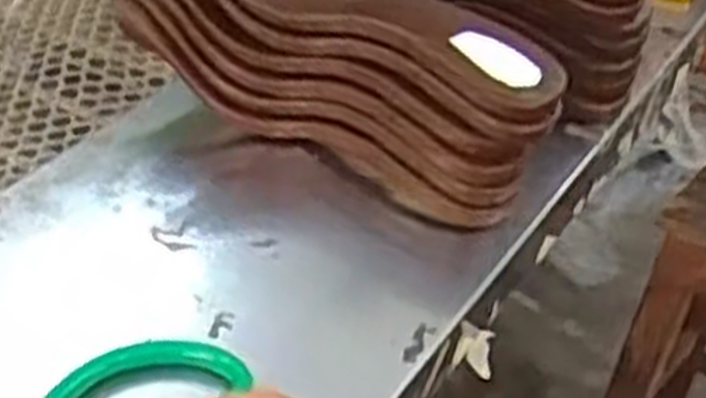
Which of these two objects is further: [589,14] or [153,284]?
[589,14]

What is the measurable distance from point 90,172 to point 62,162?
0.055ft

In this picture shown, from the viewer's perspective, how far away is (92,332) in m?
0.49

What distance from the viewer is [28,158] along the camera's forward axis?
620mm

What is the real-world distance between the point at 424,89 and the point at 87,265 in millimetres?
186

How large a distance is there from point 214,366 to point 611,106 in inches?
12.06

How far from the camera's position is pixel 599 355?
5.271 ft

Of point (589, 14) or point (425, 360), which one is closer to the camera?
point (425, 360)

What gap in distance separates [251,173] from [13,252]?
151 millimetres

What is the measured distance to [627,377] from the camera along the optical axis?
1152 millimetres

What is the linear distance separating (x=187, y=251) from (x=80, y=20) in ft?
0.96

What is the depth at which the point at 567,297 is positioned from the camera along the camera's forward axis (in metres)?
1.66

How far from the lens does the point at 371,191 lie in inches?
23.47

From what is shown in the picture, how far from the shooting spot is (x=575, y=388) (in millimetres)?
1536

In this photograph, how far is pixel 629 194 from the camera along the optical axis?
5.944 ft

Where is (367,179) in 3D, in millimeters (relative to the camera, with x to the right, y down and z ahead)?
(8, -11, 596)

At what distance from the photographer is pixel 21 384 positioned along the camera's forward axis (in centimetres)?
45.8

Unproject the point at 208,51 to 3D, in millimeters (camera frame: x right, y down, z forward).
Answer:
(-79, -80, 599)

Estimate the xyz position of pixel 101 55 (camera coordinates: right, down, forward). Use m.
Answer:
(-0.162, -0.092, 0.708)

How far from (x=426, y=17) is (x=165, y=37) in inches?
5.82
